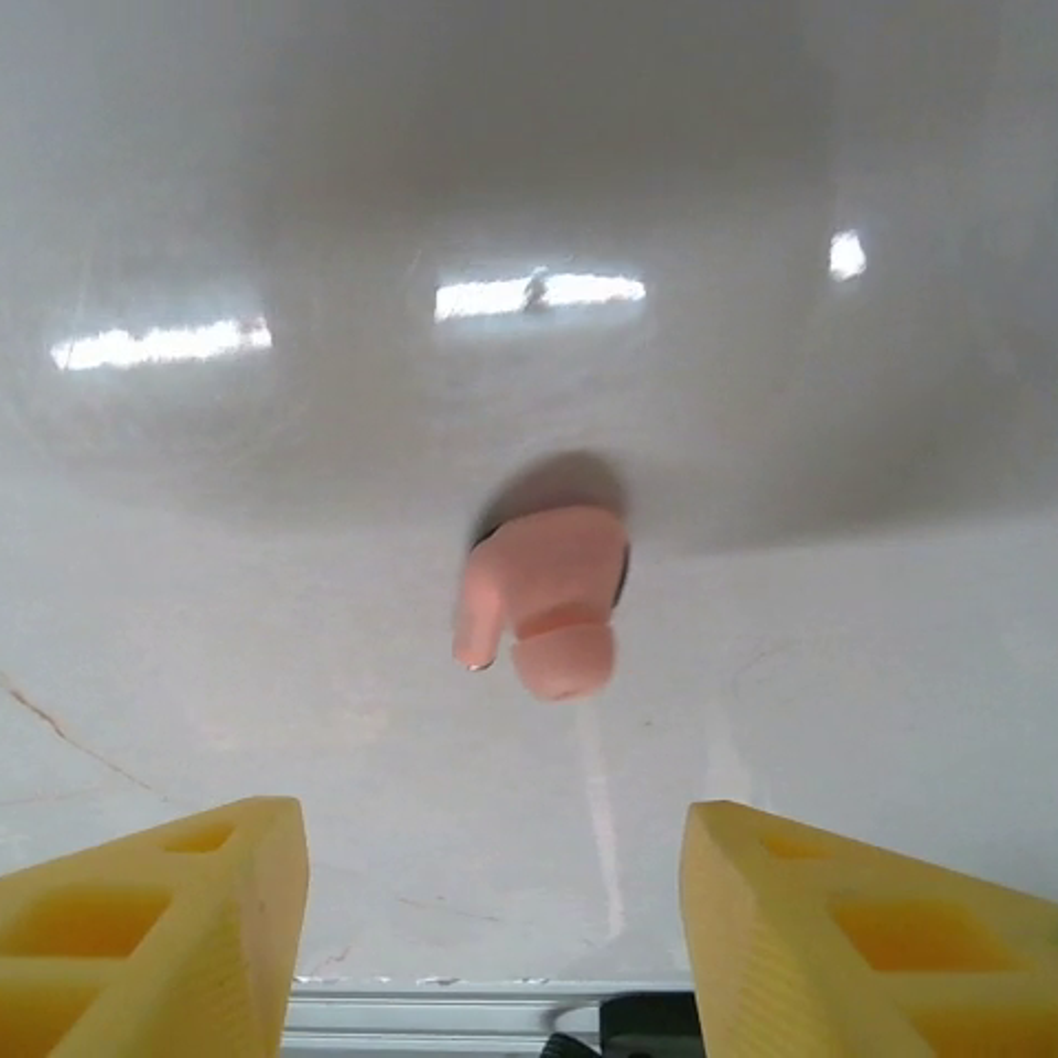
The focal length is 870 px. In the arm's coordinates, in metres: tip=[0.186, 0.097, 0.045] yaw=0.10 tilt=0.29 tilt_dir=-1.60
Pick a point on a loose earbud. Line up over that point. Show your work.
Loose earbud: at (536, 602)
Spot straight below the gripper: (502, 650)
Error right in the picture: about 0.004 m
Error up in the picture: about 0.018 m
Picture right, in the arm's axes = (cos(yaw), sin(yaw)) = (cos(0.10), sin(0.10)) = (0.995, 0.100)
Picture up, in the arm's axes = (-sin(yaw), cos(yaw)) = (-0.100, 0.995)
Move = error right * picture right + error up * picture up = 0.004 * (0.995, 0.100) + 0.018 * (-0.100, 0.995) = (0.002, 0.018) m
New position = tip + move = (0.186, 0.097) + (0.002, 0.018) = (0.188, 0.115) m
Distance to move = sqrt(0.002^2 + 0.018^2) = 0.018 m
Lined up before the move (within 0.02 m)? 0.018 < 0.02, so yes
